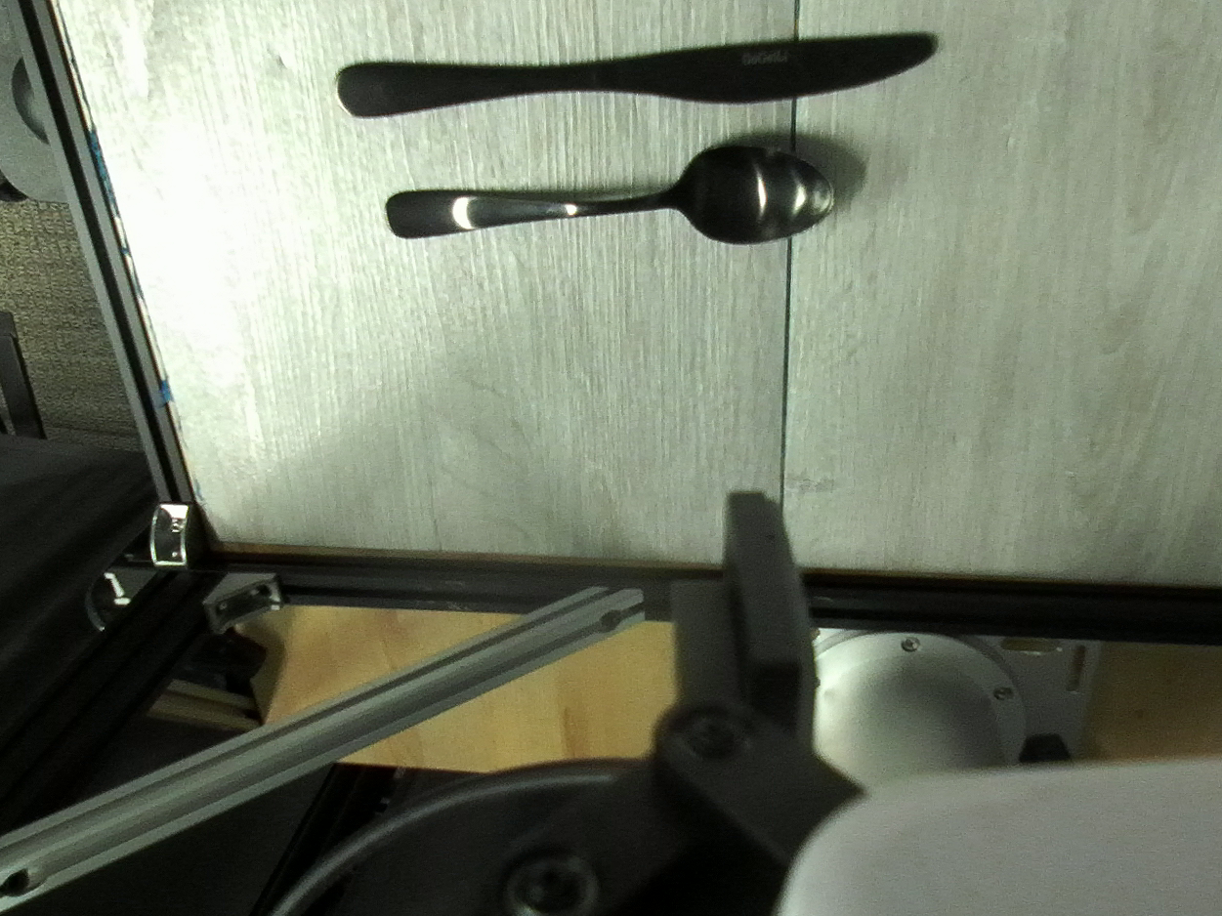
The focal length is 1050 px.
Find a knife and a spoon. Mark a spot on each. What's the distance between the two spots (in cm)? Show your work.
Knife: pixel (763, 71), depth ≈ 41.4 cm
Spoon: pixel (750, 191), depth ≈ 42.3 cm
Offset in the image plane ≈ 4.5 cm
Depth offset = 42.3 - 41.4 = 0.9 cm
Total distance = √(offset in the image plane² + depth offset²) = √(4.5² + 0.9²) = 4.6 cm
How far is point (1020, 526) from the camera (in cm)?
50.3
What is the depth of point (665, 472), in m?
0.515
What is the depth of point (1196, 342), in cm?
44.7
